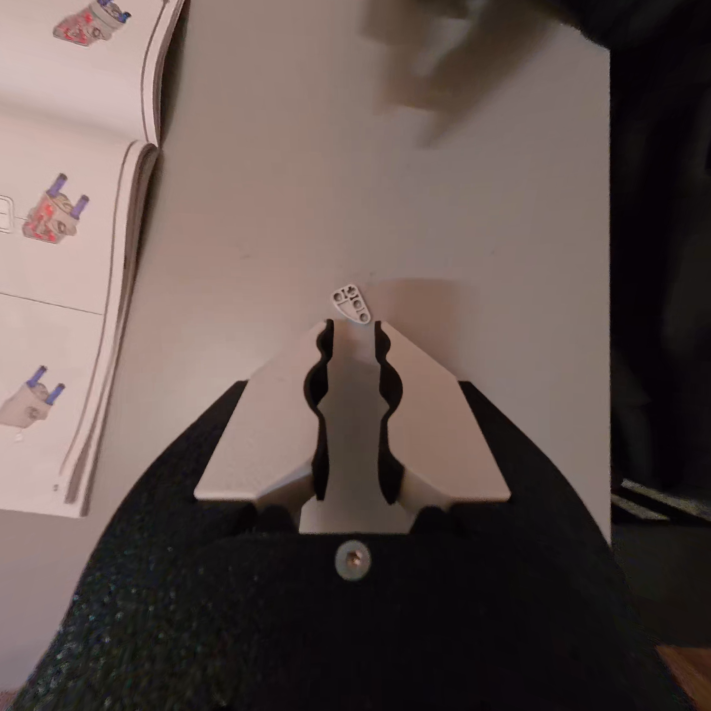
So how far is the open instruction booklet at [69, 269] from the white table at [269, 192] in cm? Answer: 10.6
Is the white table at [269, 192] more remote from the camera than the spot at pixel [538, 488]? (Y/N) Answer: Y
Who's closer to the camera, the spot at pixel [565, 30] or the open instruction booklet at [69, 269]? Answer: open instruction booklet at [69, 269]
distance from camera to the spot at pixel [208, 259] in cm? Answer: 16.2
What's the length of the vector from the spot at pixel [565, 30] to the spot at pixel [420, 203] in cm? Answer: 14.4
camera to the spot at pixel [343, 487] distance pls
Use cm. Answer: 17.1
What's the camera's distance to the spot at pixel [420, 203] in cm? Answer: 17.5
